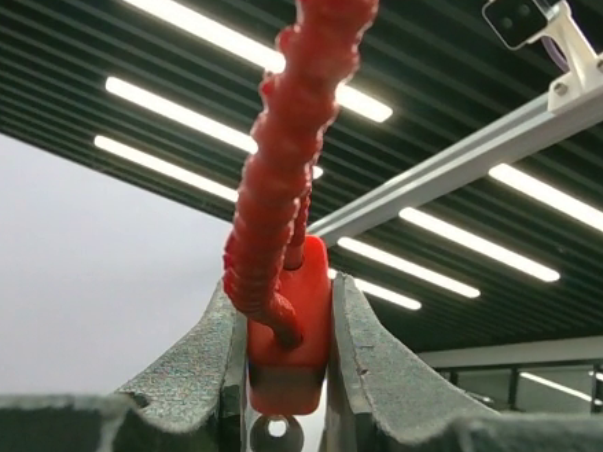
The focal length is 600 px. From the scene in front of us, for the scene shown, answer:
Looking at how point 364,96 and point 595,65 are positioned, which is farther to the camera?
point 364,96

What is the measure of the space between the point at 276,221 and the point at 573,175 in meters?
2.934

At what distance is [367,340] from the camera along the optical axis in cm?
10.1

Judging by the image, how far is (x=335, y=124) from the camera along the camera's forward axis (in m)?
2.769

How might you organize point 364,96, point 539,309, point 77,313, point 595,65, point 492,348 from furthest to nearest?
point 492,348 > point 539,309 > point 364,96 > point 77,313 > point 595,65

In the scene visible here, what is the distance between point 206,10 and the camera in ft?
7.374

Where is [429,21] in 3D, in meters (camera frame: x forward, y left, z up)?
(2.010, -0.435, 0.698)

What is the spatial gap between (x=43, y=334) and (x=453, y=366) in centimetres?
529.2

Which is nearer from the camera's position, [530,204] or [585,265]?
[530,204]

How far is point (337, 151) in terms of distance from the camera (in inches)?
117.88

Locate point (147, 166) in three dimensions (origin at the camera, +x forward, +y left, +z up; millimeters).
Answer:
(3595, 933, 359)

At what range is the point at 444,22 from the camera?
2.025 m

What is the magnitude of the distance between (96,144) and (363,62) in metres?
1.909

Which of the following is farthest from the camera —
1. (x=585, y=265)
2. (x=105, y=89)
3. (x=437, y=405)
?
(x=585, y=265)

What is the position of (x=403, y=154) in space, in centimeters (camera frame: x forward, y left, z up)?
(284.6, -48.6, 34.3)

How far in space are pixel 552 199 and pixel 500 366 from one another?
9.273 ft

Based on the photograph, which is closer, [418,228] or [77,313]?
[77,313]

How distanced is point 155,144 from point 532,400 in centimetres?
385.4

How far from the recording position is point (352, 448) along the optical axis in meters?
0.072

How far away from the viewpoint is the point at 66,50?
2746 mm

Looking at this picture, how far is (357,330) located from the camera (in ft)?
0.343

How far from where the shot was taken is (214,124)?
3013 mm

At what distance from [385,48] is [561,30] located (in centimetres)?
175.1
